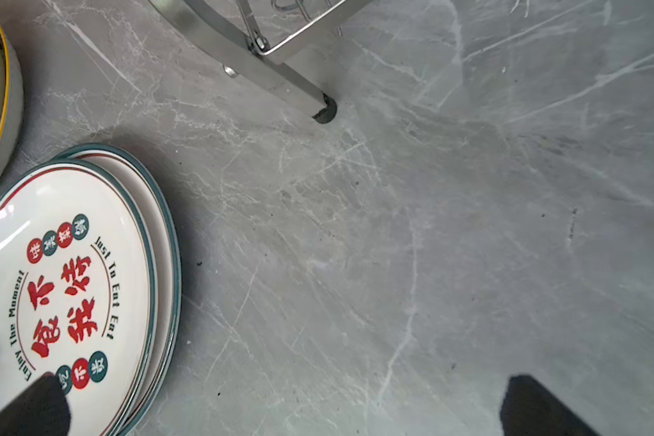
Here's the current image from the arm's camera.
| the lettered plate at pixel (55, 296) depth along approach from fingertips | 18.6 centimetres |
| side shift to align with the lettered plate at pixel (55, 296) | left 18.3 centimetres |
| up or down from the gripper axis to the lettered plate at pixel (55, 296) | down |
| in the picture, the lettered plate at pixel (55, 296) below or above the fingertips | above |
